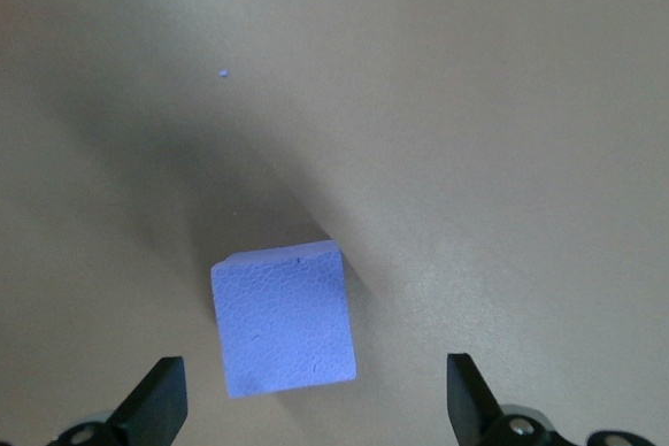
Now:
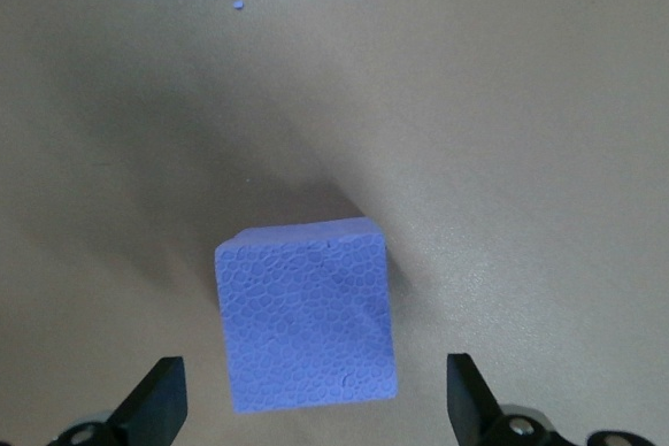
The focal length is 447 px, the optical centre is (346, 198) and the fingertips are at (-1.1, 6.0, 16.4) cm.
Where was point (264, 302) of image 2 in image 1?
[251, 308]
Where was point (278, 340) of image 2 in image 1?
[262, 338]
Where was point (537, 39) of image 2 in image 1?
[463, 92]
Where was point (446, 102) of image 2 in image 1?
[393, 144]
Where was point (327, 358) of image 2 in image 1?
[300, 349]
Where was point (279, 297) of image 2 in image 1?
[261, 303]
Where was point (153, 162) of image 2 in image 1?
[155, 201]
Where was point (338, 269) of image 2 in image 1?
[306, 280]
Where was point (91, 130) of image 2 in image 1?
[103, 176]
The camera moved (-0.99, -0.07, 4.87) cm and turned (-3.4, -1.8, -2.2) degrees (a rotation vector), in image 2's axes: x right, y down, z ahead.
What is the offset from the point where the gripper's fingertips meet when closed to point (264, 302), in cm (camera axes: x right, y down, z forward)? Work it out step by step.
In image 1: (251, 308)
Lens distortion: small
Without the rotation = (251, 308) rotated by (3.4, 1.8, 2.2) degrees = (263, 276)
Shift in y = 276 - 302 = -26 px
Pixels from centre = 276 - 198 = 78 px
Depth = (focal length * move down - pixels from centre * move ahead) / shift = (447 * (-0.07) - 78 * 4.87) / (-26) = (-31.29 - 379.86) / (-26) = -411.15 / (-26) = 15.8 cm
Right of the camera = (x - centre x) * depth / focal length = (264 - 346) * 15.8 / 447 = -2.9 cm
Down from the camera = (y - centre y) * depth / focal length = (302 - 198) * 15.8 / 447 = 3.7 cm
Offset = (right, down, depth) - fingertips = (-2.9, 3.7, 15.8) - (-1.1, 6.0, 16.4) = (-1.8, -2.3, -0.6) cm
Between the fingers? no
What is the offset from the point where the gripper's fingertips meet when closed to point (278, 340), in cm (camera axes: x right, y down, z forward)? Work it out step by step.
In image 1: (262, 338)
Lens distortion: small
Without the rotation = (262, 338) rotated by (3.4, 1.8, 2.2) degrees = (273, 306)
Shift in y = 306 - 340 = -34 px
Pixels from centre = 306 - 198 = 108 px
Depth = (focal length * move down - pixels from centre * move ahead) / shift = (447 * (-0.07) - 108 * 4.87) / (-34) = (-31.29 - 525.96) / (-34) = -557.25 / (-34) = 16.4 cm
Right of the camera = (x - centre x) * depth / focal length = (278 - 346) * 16.4 / 447 = -2.5 cm
Down from the camera = (y - centre y) * depth / focal length = (340 - 198) * 16.4 / 447 = 5.2 cm
Offset = (right, down, depth) - fingertips = (-2.5, 5.2, 16.4) - (-1.1, 6.0, 16.4) = (-1.4, -0.8, 0.0) cm
Between the fingers? yes
